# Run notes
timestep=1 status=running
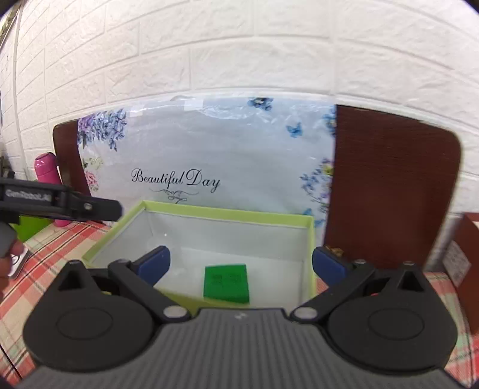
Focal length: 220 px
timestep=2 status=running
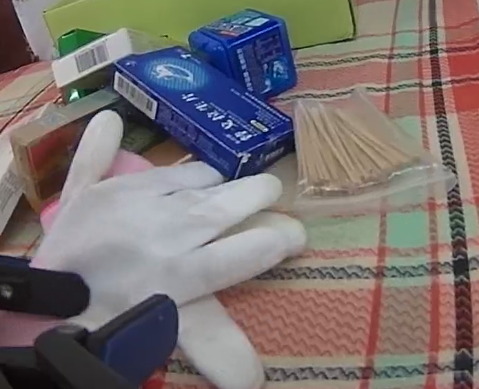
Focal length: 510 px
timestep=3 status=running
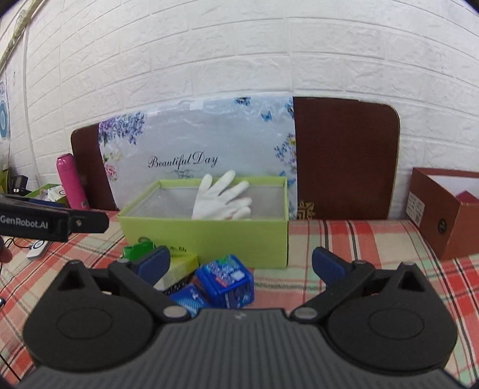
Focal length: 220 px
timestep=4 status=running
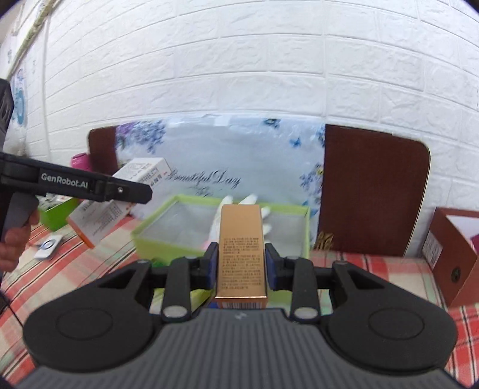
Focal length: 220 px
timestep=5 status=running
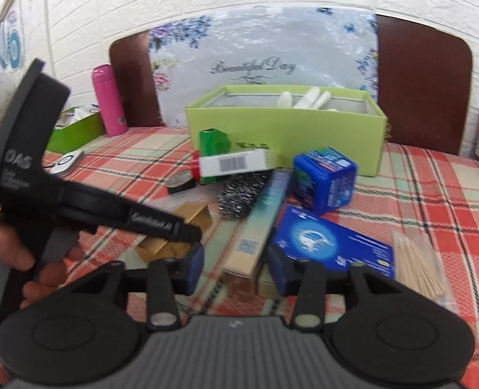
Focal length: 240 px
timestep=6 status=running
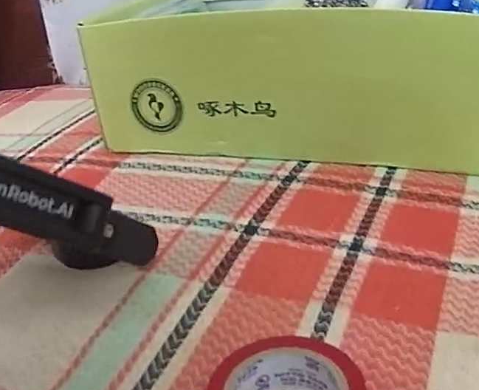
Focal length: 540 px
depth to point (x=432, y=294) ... 20.3 cm.
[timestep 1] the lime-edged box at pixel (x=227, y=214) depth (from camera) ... 32.3 cm.
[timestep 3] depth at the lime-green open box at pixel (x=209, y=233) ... 31.1 cm.
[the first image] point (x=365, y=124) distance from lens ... 23.2 cm.
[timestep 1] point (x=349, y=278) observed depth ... 7.3 cm.
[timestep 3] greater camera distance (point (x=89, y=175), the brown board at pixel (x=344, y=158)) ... Point (x=89, y=175).
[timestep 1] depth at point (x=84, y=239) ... 39.9 cm.
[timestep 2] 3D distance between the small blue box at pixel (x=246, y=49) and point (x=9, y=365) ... 28.3 cm.
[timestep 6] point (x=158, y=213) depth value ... 28.3 cm.
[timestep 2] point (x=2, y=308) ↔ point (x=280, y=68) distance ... 25.3 cm.
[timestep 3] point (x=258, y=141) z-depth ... 41.1 cm.
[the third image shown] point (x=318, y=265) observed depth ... 11.7 cm.
